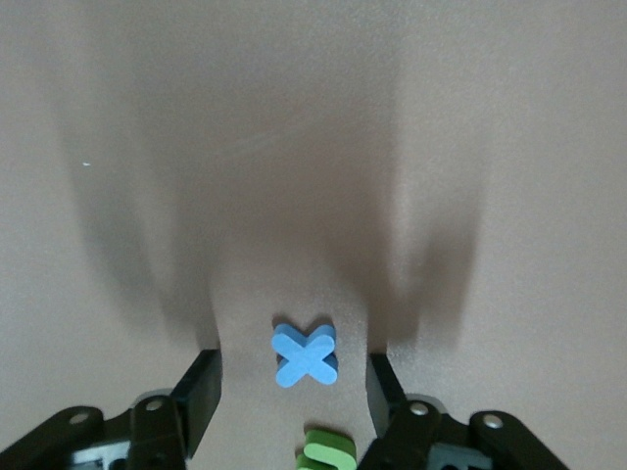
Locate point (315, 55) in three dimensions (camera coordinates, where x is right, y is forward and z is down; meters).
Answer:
(0.000, 0.118, -0.058)

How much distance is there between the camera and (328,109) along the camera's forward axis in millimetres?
123

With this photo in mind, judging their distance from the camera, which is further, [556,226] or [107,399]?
[107,399]

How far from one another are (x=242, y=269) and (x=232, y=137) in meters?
0.048

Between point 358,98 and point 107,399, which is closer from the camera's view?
point 358,98

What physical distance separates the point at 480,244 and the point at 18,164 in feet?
0.553

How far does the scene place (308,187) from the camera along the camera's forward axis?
13.1cm

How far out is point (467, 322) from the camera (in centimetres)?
14.2

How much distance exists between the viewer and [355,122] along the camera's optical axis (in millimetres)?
124

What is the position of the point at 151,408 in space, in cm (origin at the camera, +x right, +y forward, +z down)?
(-4.9, 11.1, 5.0)

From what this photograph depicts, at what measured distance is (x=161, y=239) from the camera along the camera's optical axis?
0.141 m

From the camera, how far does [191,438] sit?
12.2 cm

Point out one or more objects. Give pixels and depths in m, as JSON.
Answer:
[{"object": "green letter", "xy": [328, 449], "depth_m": 0.155}]

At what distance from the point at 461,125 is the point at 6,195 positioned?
16.5 centimetres

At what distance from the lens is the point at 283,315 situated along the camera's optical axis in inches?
5.80

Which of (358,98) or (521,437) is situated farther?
(358,98)

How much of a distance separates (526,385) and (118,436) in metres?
0.145

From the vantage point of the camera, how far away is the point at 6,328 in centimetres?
15.9
